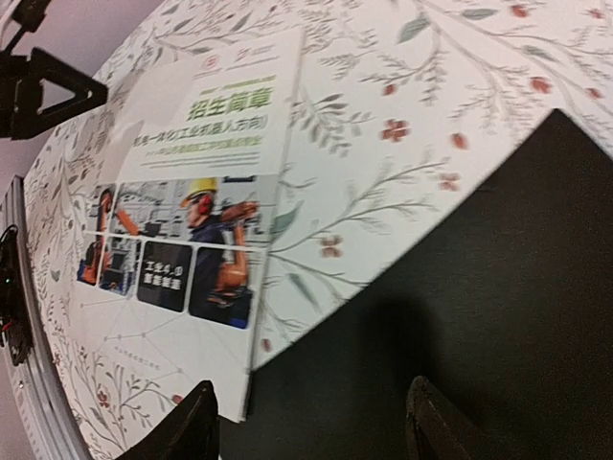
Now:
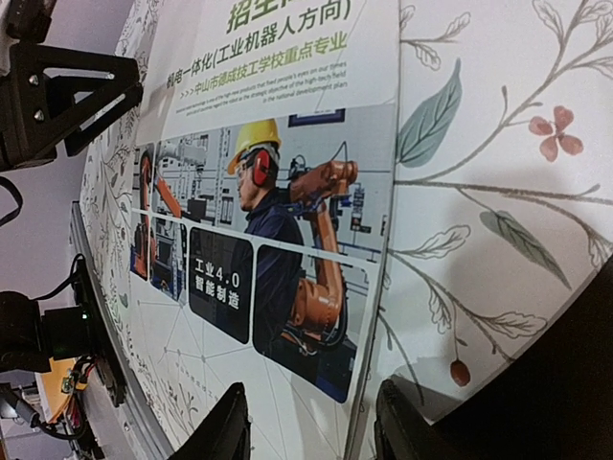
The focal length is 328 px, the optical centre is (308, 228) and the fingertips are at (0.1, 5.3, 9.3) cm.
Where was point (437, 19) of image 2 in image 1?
[300, 176]
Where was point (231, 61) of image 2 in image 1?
[189, 139]
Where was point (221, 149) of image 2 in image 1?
[176, 192]
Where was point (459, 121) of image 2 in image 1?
[291, 229]
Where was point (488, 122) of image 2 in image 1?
[303, 234]
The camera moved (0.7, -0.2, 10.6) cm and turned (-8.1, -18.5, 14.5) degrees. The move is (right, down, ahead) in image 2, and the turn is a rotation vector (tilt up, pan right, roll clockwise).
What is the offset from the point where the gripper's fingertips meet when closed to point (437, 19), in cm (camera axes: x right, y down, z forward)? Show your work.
Same point in image 1: (300, 176)
Lens distortion: too large to triangulate
Depth by eye ≈ 8.0 cm
Right of the camera ≈ 3.9 cm
Down from the camera ≈ -6.3 cm
From the fingertips = (right, down, depth) − fingertips = (3.9, -6.3, 8.0) − (0.1, 5.3, 9.3) = (3.8, -11.6, -1.3) cm
Between the fingers? no
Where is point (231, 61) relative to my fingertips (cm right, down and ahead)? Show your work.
Same point in image 1: (189, 139)
Lens distortion: too large to triangulate
Depth by eye ≈ 14.5 cm
Right of the camera ≈ -3.8 cm
Down from the camera ≈ -8.3 cm
From the fingertips = (right, down, depth) − fingertips = (-3.8, -8.3, 14.5) − (0.1, 5.3, 9.3) = (-3.9, -13.6, 5.2) cm
Between the fingers? no
